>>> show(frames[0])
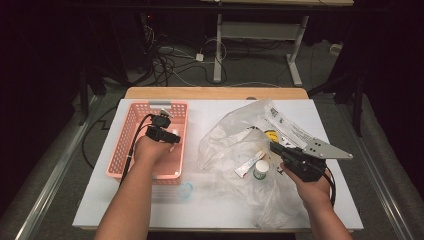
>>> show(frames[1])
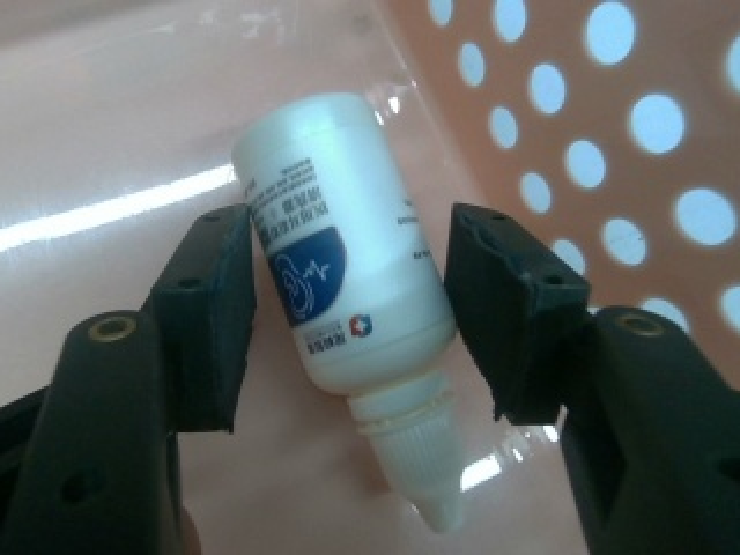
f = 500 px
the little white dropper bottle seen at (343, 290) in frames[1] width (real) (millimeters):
28
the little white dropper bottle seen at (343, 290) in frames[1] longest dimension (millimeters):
81
